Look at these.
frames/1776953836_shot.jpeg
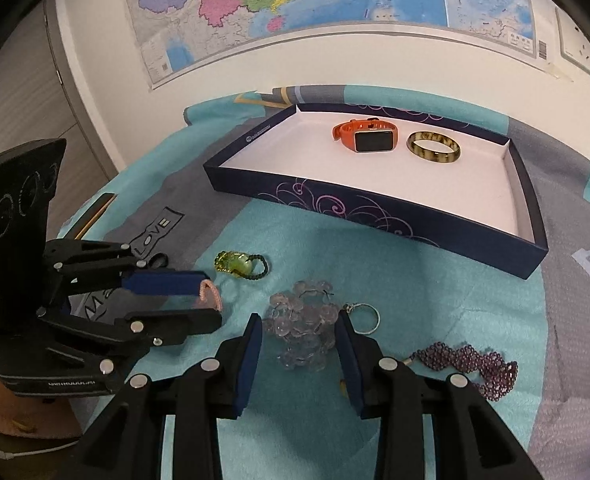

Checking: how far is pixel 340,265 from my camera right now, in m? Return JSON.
{"estimate_m": 0.149}
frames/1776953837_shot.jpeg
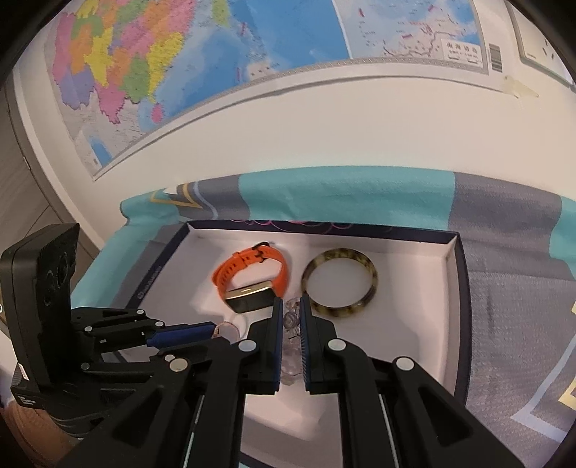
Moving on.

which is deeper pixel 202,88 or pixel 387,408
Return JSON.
{"estimate": "pixel 202,88"}
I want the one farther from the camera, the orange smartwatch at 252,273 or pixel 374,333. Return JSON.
{"estimate": "orange smartwatch at 252,273"}
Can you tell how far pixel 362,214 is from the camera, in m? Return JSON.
{"estimate_m": 0.232}
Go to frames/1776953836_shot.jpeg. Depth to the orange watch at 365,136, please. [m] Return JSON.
{"estimate_m": 0.224}
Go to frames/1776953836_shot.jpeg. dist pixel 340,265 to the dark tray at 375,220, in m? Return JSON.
{"estimate_m": 0.041}
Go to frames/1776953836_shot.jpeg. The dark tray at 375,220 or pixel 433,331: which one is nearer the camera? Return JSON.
{"estimate": "pixel 433,331"}
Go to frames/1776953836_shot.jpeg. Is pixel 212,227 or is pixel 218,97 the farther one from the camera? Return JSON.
{"estimate": "pixel 218,97"}
